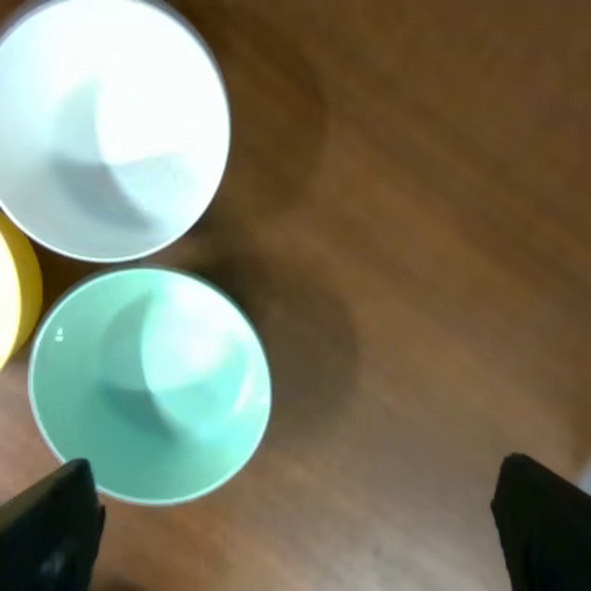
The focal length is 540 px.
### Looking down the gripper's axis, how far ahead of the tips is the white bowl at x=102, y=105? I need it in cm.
23.2 cm

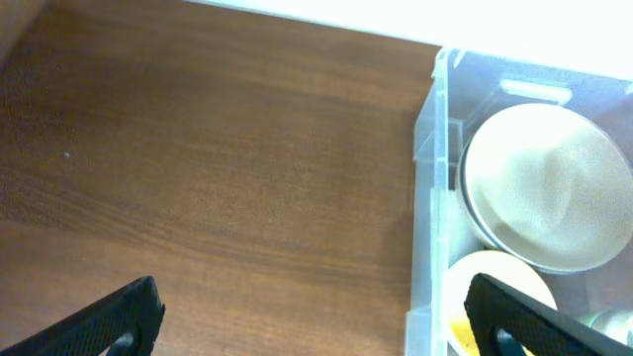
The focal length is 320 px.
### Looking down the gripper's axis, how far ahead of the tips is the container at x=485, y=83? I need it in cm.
35.0 cm

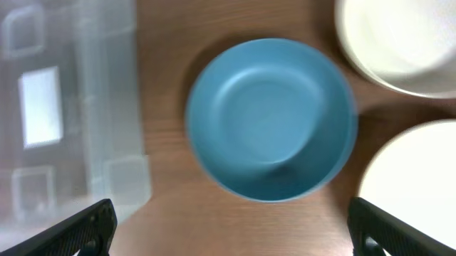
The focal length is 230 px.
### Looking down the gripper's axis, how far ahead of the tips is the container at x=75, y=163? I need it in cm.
24.3 cm

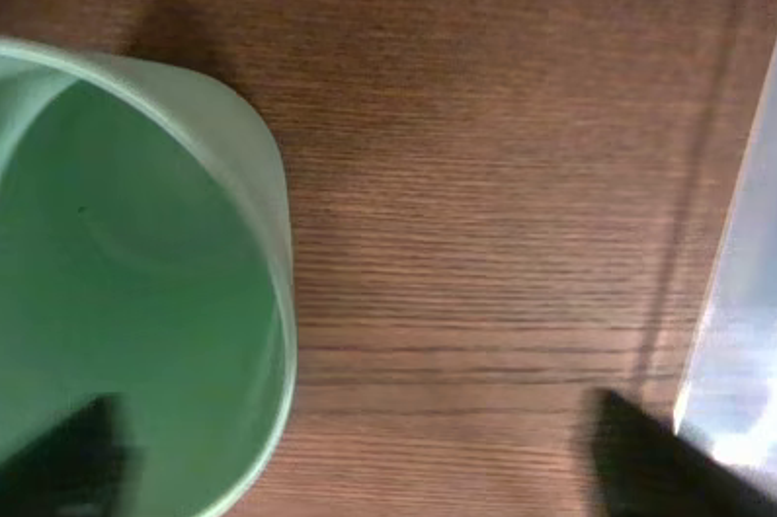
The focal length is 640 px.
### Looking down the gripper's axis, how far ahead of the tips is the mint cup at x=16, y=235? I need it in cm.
6.1 cm

